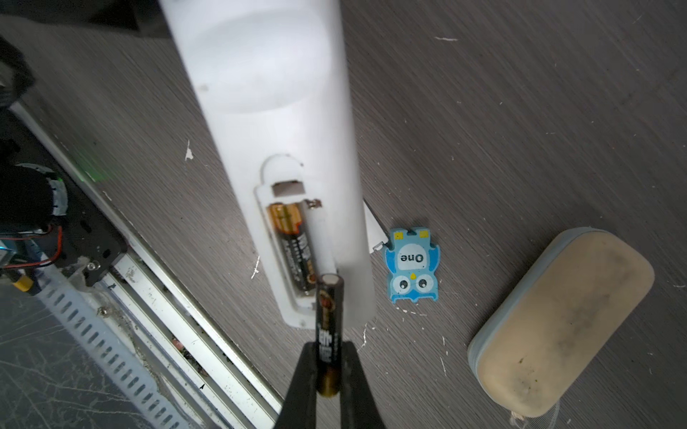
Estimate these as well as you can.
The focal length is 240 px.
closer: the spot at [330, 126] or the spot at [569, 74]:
the spot at [330, 126]
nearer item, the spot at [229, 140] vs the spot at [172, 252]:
the spot at [229, 140]
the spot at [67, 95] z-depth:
26.4 cm
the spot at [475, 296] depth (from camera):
25.7 cm
